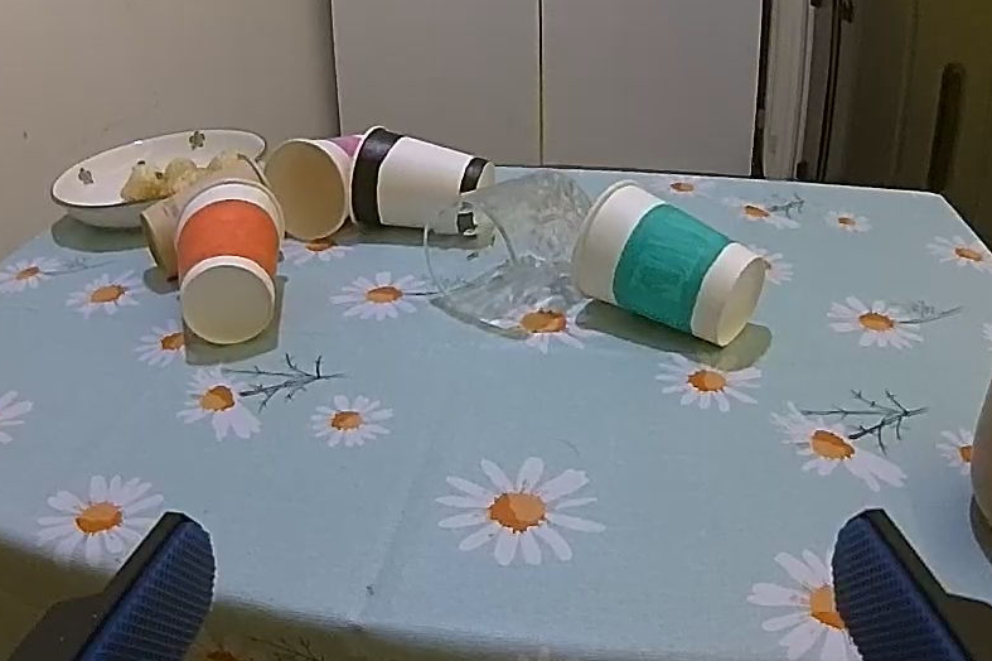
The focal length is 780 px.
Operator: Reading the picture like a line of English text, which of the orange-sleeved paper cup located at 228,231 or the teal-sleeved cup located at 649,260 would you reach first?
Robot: The orange-sleeved paper cup
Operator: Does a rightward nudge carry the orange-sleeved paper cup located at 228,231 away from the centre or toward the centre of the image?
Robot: Toward the centre
